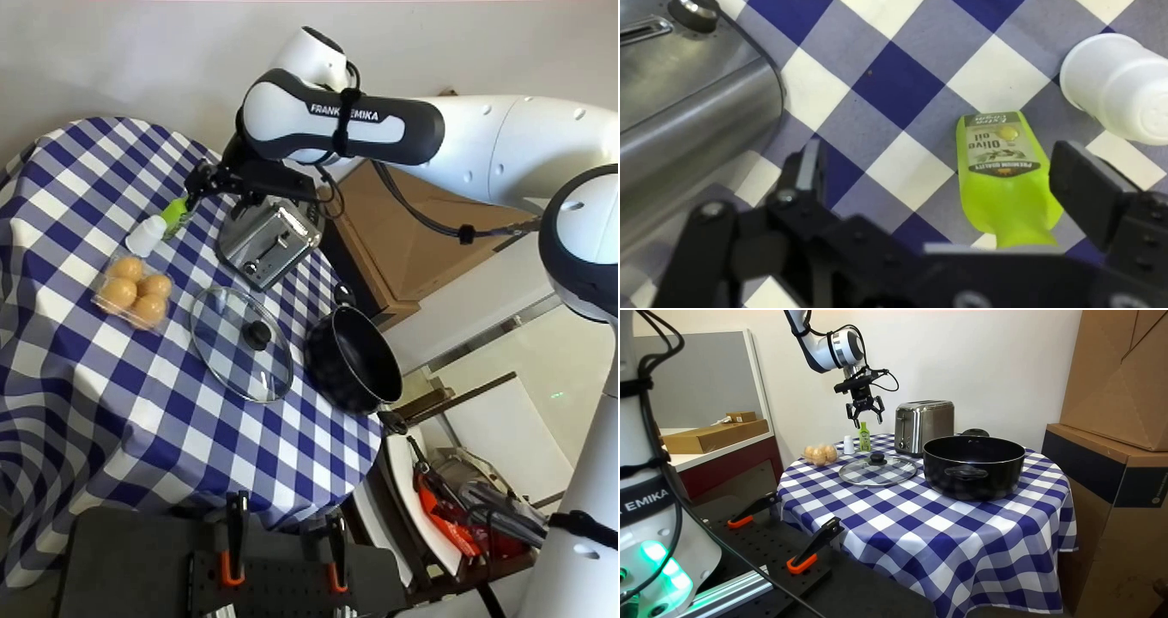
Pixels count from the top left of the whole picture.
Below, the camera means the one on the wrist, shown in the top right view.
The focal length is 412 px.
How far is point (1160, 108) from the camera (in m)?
0.17
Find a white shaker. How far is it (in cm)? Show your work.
Location: (1131, 87)
Opposite edges: (1108, 131), (1154, 52)
Size in pixels = √((1154 − 1108)² + (131 − 52)²) = 91 px
Physical size ≈ 3.9 cm
Distance from the camera = focal length × physical size / size in pixels = 412 × 3.9 / 91 = 17.7 cm
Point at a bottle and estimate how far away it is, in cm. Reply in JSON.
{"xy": [1001, 169], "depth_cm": 18.1}
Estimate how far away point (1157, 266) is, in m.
0.09
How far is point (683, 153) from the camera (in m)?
0.18
